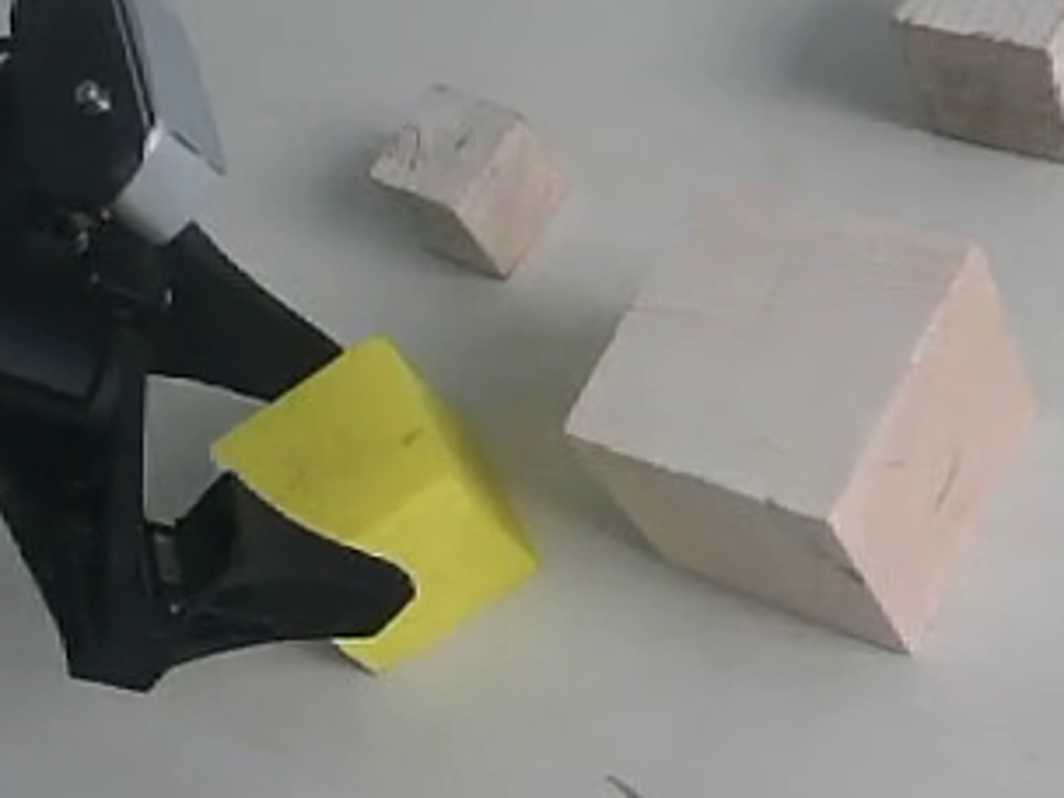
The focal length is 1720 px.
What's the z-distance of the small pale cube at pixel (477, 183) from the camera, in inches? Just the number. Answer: 21.3
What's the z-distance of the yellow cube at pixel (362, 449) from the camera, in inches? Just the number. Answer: 18.8
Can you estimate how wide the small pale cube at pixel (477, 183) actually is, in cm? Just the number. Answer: 5.4
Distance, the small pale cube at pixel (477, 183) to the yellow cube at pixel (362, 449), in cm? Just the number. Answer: 11.3
